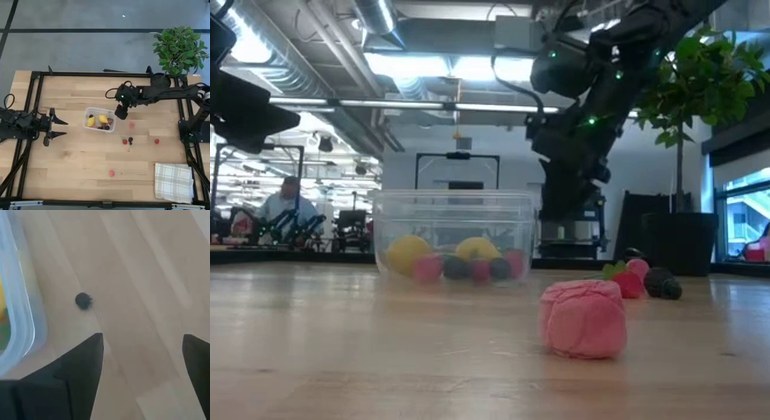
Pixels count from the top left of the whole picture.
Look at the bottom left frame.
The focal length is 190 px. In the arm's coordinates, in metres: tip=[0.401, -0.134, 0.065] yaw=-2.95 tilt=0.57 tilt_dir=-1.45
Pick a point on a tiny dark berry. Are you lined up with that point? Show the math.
Tiny dark berry: pixel (83, 300)
Going straight down, the gripper lands at: (133, 350)
Offset right in the picture: about -0.049 m
Offset up in the picture: about 0.046 m
Picture right, in the arm's axes = (cos(yaw), sin(yaw)) = (cos(-2.95), sin(-2.95)) = (-0.982, -0.190)
Picture up, in the arm's axes = (-sin(yaw), cos(yaw)) = (0.190, -0.982)
Move = offset right * picture right + offset up * picture up = -0.049 * (-0.982, -0.190) + 0.046 * (0.190, -0.982) = (0.057, -0.036) m
Goal = tip + move = (0.401, -0.134) + (0.057, -0.036) = (0.458, -0.170) m
Distance to move = sqrt(0.057^2 + (-0.036)^2) = 0.067 m
Lined up (within 0.02 m)? 0.067 >= 0.02, so no
